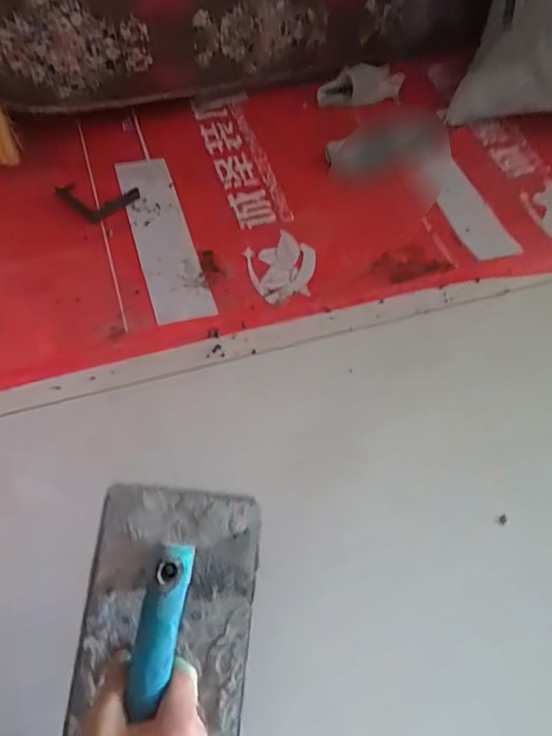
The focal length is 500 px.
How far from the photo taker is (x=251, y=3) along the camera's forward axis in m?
0.744

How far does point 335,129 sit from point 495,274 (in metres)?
0.363

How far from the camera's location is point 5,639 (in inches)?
20.07

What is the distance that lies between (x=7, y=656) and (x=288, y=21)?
37.06 inches

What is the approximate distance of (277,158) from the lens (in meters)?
0.813

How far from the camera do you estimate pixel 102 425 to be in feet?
2.003

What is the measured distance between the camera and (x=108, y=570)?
0.445m

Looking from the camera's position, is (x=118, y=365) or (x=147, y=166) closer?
(x=118, y=365)

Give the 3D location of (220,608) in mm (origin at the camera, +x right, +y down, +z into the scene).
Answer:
(-48, 211, 444)

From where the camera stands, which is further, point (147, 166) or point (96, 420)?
point (147, 166)

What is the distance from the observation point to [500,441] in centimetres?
63.9

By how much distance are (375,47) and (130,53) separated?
0.434 meters

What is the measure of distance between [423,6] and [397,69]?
0.108 metres

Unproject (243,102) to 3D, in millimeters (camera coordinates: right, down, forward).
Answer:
(-57, -460, 860)

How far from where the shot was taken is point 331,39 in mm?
845

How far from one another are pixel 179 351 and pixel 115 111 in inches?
16.73

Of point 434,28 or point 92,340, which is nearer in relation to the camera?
point 92,340

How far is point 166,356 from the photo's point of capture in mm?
650

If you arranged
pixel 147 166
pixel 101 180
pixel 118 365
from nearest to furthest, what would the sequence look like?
1. pixel 118 365
2. pixel 147 166
3. pixel 101 180

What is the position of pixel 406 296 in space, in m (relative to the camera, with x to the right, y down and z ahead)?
(0.187, -0.102, 0.720)

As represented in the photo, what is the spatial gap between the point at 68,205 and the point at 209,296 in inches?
11.42

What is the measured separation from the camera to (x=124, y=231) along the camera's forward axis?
2.455 feet

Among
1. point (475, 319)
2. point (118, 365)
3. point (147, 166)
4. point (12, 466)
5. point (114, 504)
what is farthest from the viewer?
point (147, 166)
